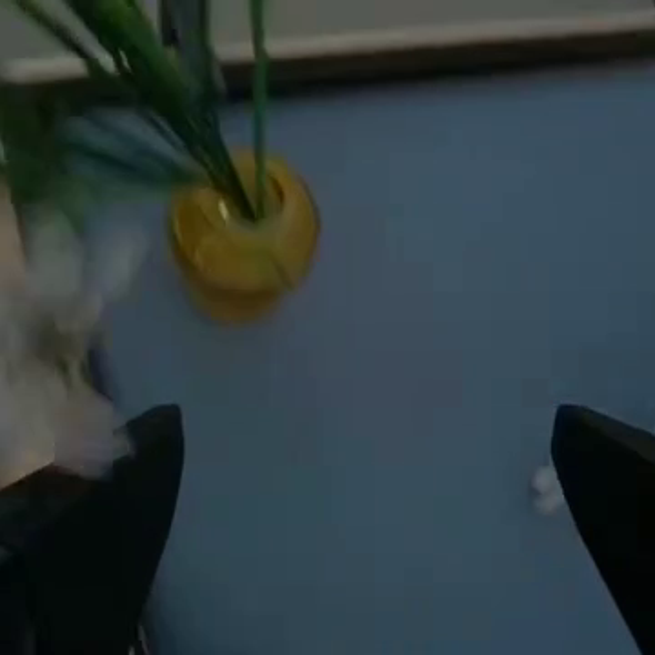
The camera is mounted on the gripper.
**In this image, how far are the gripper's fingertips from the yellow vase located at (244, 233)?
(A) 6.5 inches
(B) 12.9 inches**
A

